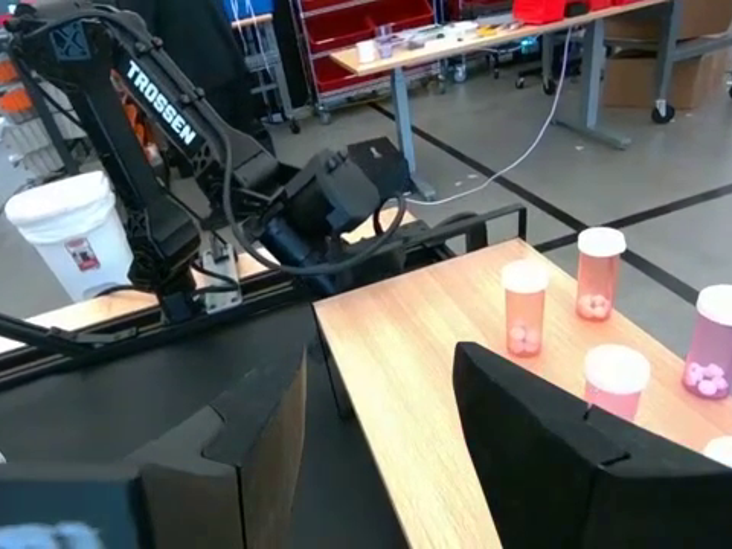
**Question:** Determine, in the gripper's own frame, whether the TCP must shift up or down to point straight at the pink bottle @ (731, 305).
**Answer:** down

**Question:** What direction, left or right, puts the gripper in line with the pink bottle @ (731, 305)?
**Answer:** right

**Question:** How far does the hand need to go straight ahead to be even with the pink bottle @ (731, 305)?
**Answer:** 13.0 centimeters

